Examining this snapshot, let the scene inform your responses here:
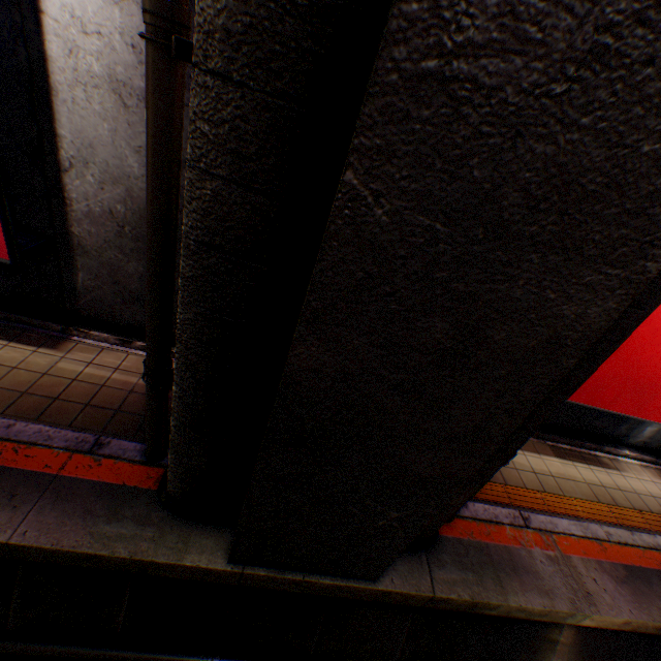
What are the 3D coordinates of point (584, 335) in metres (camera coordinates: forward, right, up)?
(1.71, 1.31, -0.02)

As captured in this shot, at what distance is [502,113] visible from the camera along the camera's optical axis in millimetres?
1181

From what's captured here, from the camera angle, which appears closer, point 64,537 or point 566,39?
point 566,39

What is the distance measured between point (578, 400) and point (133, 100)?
674cm

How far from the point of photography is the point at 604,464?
20.0ft

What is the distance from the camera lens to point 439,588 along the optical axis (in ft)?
11.6

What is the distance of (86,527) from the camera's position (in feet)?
10.0

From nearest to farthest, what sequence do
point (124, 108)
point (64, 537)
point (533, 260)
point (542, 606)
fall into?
point (533, 260), point (64, 537), point (124, 108), point (542, 606)

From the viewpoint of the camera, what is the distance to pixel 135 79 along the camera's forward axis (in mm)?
3295

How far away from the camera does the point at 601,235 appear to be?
143 centimetres

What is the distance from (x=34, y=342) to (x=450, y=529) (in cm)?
604

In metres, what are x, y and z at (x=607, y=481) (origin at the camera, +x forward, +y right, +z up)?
(5.72, 4.80, -2.62)

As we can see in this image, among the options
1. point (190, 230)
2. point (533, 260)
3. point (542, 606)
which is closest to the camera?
point (533, 260)

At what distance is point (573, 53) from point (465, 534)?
469 cm

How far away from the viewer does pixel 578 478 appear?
556 cm

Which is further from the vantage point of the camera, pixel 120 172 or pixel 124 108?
pixel 120 172

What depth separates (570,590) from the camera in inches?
155

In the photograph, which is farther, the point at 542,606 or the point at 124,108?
the point at 542,606

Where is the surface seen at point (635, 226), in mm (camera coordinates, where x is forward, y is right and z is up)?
(1404, 1297, 441)

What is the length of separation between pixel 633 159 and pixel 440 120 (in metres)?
0.77

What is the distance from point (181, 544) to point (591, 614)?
182 inches

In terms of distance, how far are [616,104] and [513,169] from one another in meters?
0.36

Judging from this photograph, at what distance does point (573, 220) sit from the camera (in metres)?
1.39
